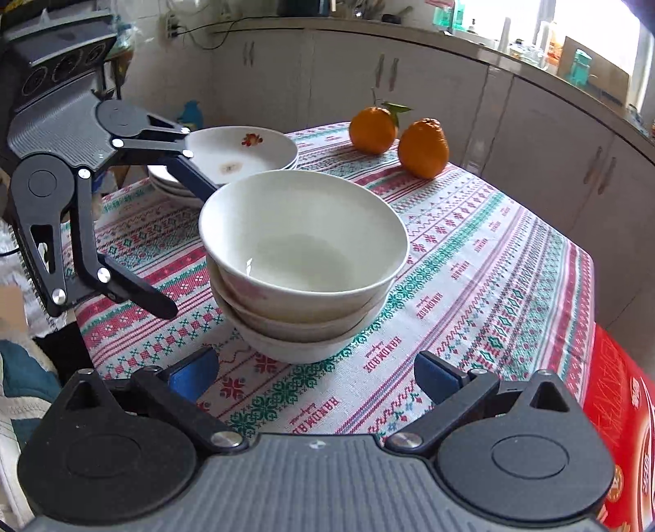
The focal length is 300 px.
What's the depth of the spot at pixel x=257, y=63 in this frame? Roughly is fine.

51 in

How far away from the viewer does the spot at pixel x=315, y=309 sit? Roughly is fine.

5 in

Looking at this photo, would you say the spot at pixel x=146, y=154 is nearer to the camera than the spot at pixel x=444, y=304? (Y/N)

Y

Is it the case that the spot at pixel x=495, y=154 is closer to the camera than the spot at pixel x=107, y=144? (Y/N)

N

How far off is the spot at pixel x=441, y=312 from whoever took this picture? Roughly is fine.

10 in

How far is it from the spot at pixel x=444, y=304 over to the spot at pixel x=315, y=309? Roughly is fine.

7 in

